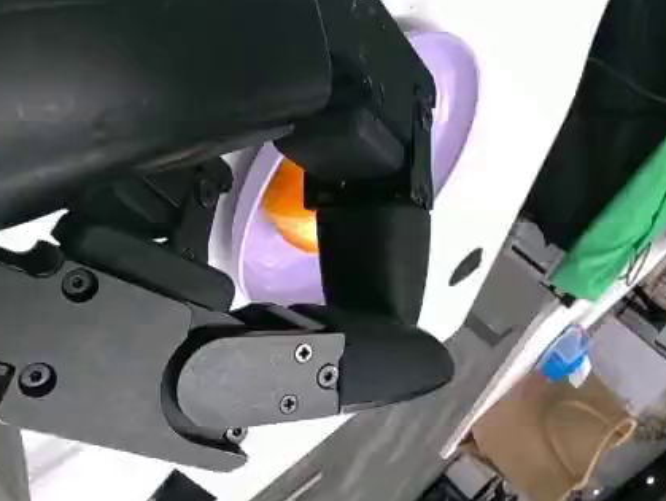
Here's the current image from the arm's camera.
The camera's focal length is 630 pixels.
Depth to the plate near column 452, row 83, please. Answer in cm.
approximately 38.6 centimetres
Find the distance between pixel column 635, row 205 and the camera. Answer in cm.
approximately 81.5 centimetres
Looking at this photo, what's the depth of pixel column 561, row 102? Answer in cm.
approximately 60.0 centimetres
closer to camera: pixel column 530, row 428 or pixel column 476, row 161?
pixel column 476, row 161
